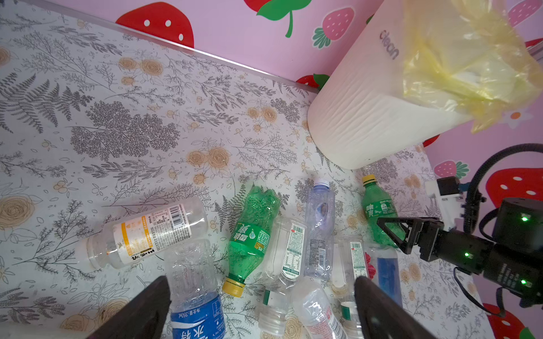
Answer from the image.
L/R offset from the gripper to the blue label at (198,323) (metres)	left: 0.076
the green bottle at (249,239) separation from fingertips (metres)	0.195
the yellow cap at (232,287) from gripper fingertips (metres)	0.206
the blue label at (198,323) offset from the jaw tips along pointing direction (metres)	0.071
